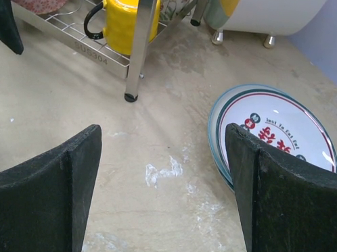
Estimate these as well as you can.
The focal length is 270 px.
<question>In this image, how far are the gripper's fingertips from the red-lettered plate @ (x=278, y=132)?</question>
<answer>~34.0cm</answer>
